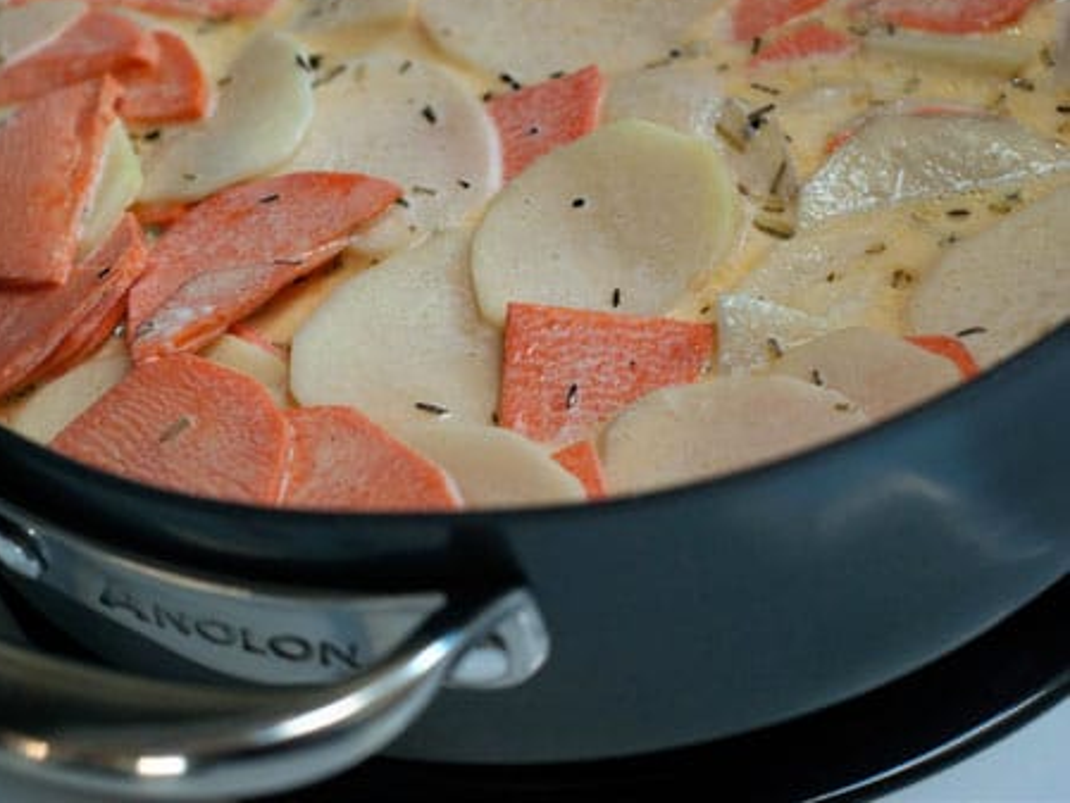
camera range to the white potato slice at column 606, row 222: 20.5 in
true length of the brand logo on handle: 1.6 in
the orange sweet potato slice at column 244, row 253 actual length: 2.1 in
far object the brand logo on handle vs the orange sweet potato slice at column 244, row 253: the orange sweet potato slice
